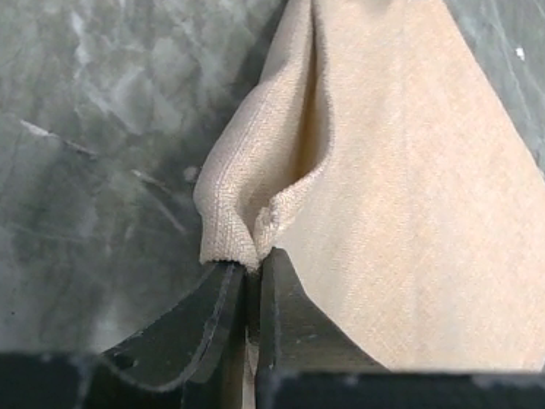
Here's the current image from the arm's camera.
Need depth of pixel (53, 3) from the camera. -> About 0.197 metres.
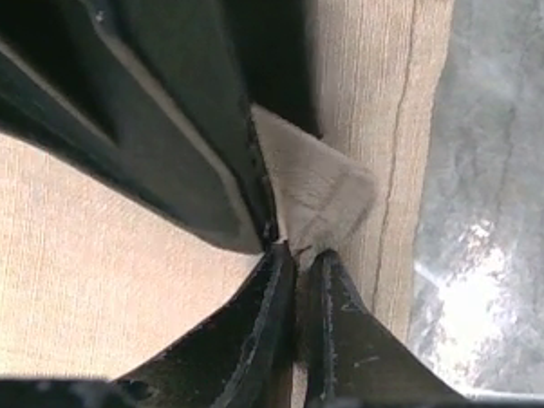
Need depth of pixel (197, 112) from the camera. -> About 0.095 metres.
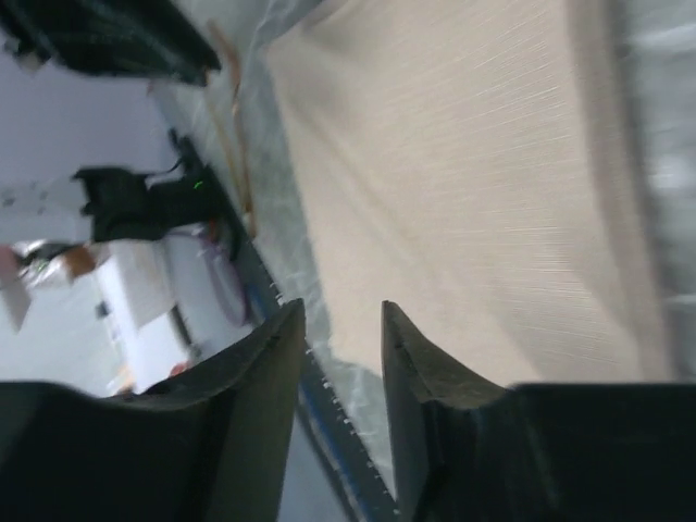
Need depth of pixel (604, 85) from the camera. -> About 0.145 metres.
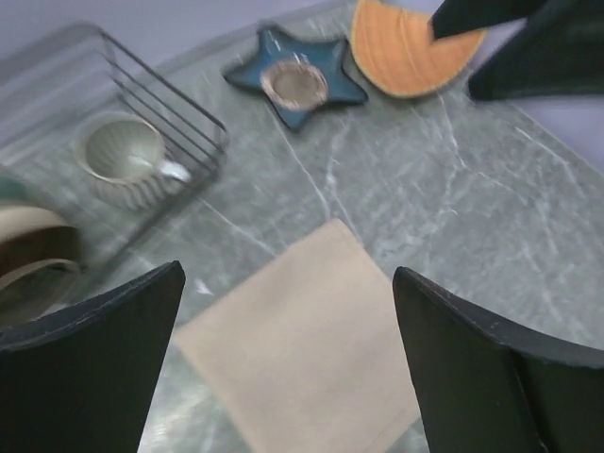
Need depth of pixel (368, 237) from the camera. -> About 0.504 metres.
